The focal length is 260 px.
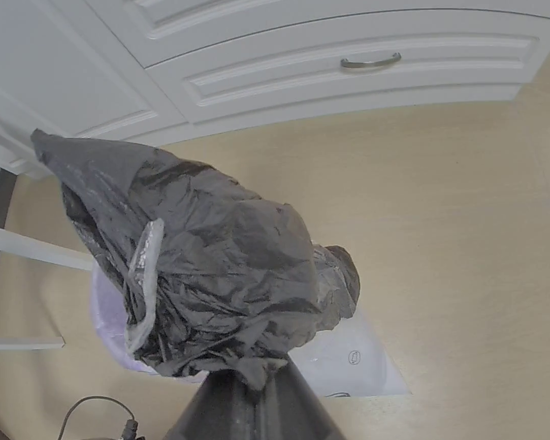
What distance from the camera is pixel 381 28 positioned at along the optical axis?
347mm

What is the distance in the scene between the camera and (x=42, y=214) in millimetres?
738

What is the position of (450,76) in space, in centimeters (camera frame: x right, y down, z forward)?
(35.9, -28.0, 43.7)

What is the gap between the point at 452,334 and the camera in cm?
41.5

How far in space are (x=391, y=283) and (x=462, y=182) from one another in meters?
0.258

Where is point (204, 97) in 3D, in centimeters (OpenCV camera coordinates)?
(-14.1, -25.1, 49.6)

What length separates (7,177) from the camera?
0.802m

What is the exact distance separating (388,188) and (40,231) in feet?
3.565

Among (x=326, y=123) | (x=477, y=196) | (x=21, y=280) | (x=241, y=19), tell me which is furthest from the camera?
(x=21, y=280)

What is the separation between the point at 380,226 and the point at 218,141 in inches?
16.85

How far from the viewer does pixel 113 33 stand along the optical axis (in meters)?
0.316

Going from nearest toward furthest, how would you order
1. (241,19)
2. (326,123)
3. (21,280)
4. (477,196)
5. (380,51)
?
1. (241,19)
2. (380,51)
3. (477,196)
4. (326,123)
5. (21,280)

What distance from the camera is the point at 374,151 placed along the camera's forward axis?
542mm

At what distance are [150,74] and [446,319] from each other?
70.9cm

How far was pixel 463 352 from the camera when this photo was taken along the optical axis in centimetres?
40.0

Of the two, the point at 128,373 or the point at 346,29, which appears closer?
the point at 346,29

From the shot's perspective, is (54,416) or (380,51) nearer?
(380,51)

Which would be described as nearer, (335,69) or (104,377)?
(335,69)

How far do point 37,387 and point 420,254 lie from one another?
1.134 metres

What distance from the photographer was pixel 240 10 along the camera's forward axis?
12.43 inches

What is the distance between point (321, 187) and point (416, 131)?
0.827 feet

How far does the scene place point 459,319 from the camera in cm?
41.9

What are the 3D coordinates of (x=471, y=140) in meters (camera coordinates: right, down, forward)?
(0.439, -0.168, 0.498)
